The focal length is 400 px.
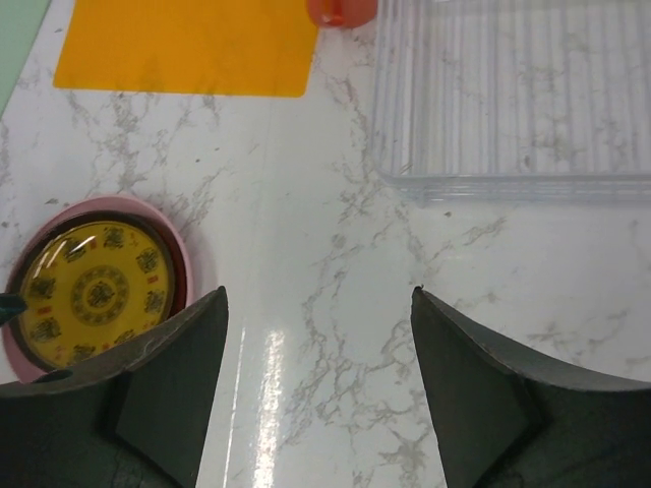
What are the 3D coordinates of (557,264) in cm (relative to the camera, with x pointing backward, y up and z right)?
(-31.2, -1.6, 18.5)

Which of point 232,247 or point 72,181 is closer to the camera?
point 232,247

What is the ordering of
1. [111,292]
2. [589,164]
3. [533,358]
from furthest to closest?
[111,292] → [589,164] → [533,358]

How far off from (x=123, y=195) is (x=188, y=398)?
319 millimetres

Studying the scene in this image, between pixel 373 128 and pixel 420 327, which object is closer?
pixel 420 327

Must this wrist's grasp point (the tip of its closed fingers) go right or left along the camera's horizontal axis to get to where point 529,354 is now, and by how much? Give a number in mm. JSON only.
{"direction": "right", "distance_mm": 47}

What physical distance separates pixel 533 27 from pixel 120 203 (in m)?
0.42

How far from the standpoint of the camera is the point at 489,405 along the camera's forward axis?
80mm

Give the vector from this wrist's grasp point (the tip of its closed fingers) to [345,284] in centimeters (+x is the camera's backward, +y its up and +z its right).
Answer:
(-19.3, -1.3, 2.1)

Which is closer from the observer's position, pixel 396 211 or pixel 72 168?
pixel 396 211

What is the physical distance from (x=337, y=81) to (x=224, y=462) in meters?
0.36

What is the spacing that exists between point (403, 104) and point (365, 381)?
0.25 metres

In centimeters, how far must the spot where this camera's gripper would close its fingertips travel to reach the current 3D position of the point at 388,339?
19.3

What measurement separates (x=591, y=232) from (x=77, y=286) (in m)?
0.45

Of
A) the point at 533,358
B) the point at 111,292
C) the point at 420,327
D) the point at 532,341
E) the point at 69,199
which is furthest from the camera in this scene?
the point at 69,199

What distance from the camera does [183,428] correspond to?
10.2 cm

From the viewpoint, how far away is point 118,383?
0.07 m

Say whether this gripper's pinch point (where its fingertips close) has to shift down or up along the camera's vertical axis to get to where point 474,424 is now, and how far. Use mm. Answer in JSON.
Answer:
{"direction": "down", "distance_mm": 20}

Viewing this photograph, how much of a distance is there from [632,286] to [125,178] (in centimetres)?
46.7

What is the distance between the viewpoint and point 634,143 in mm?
321

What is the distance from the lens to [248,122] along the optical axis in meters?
0.40

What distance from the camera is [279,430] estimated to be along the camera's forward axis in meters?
0.33

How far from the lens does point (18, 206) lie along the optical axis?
17.11 inches

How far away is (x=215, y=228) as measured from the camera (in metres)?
0.38

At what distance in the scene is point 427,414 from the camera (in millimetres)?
306

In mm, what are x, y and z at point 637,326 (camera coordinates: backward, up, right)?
(-291, -61, 232)

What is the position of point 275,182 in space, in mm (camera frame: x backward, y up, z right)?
(-378, 59, -46)
